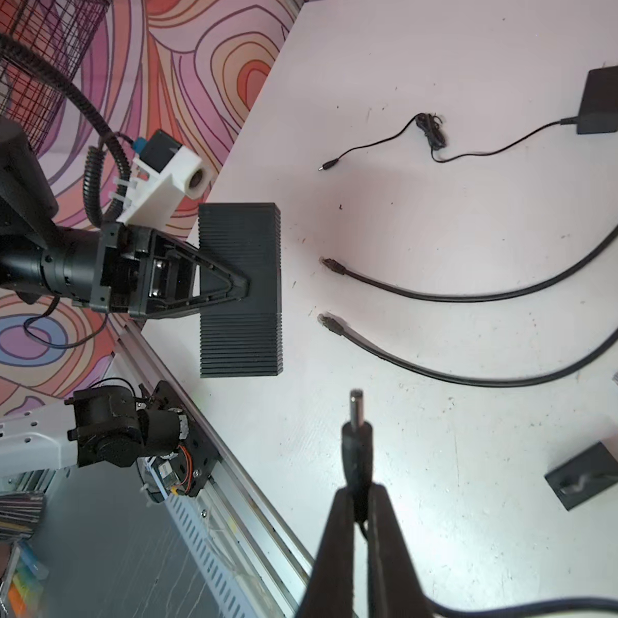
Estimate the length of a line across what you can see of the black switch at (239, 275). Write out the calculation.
Real span ~ 13.9 cm
Edge pixels: (239, 203), (241, 376)
Apparent span = sqrt((241 - 239)**2 + (376 - 203)**2) = 173 px
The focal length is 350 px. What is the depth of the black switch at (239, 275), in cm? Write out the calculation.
Depth = focal length * real span / apparent span = 350 * 13.9 / 173 = 28.1 cm
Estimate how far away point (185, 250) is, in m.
0.282
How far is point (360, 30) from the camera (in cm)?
58.1
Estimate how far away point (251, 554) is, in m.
0.424
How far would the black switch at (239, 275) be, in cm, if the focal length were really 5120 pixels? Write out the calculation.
Depth = focal length * real span / apparent span = 5120 * 13.9 / 173 = 411.4 cm
